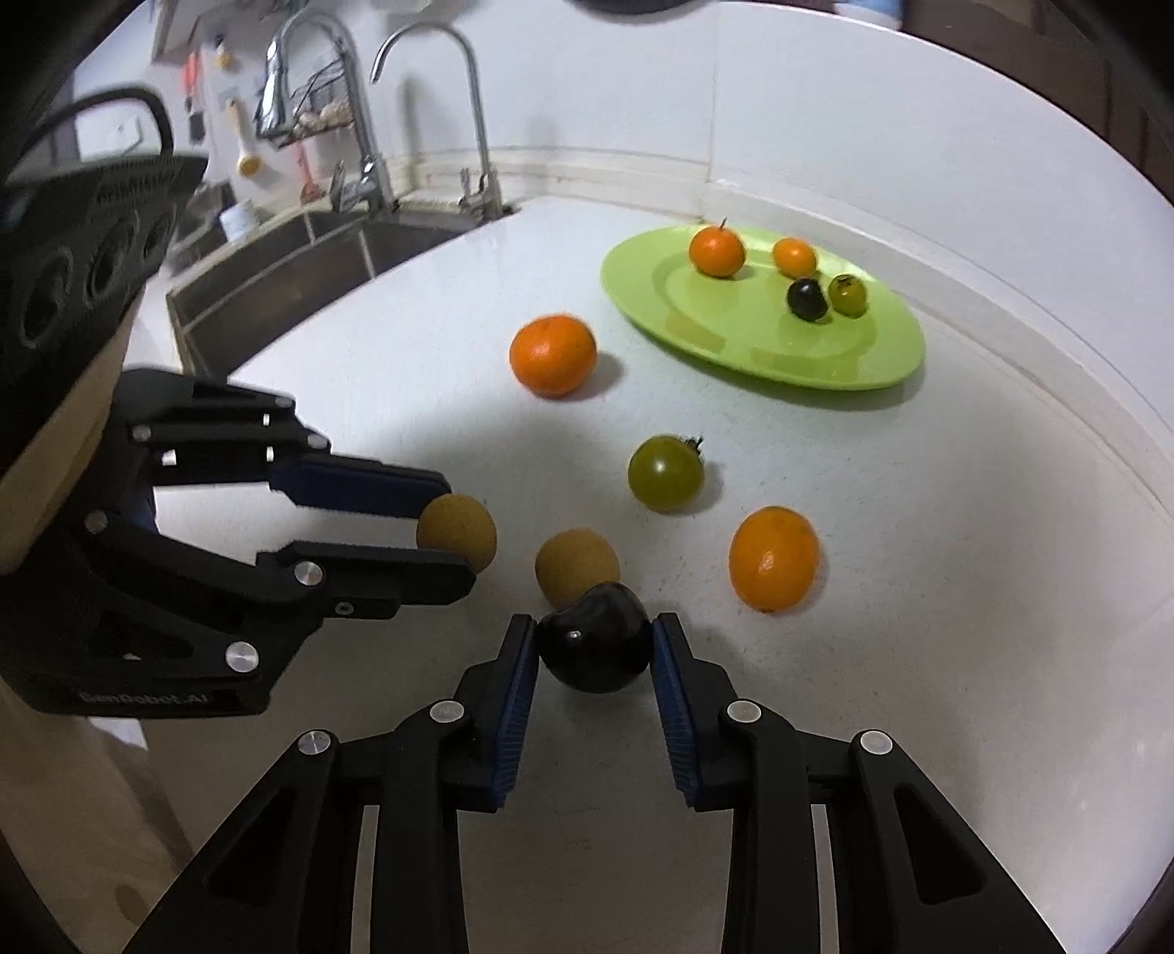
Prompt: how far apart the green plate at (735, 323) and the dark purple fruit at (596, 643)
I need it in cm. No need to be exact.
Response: 22 cm

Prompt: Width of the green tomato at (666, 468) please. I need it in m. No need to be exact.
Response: 0.03 m

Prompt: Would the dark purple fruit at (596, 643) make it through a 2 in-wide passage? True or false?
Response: true

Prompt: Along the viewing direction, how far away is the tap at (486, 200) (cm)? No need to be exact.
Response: 40 cm

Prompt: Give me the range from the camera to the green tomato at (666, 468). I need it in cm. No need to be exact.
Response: 16 cm

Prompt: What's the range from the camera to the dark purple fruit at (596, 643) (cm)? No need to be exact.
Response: 10 cm

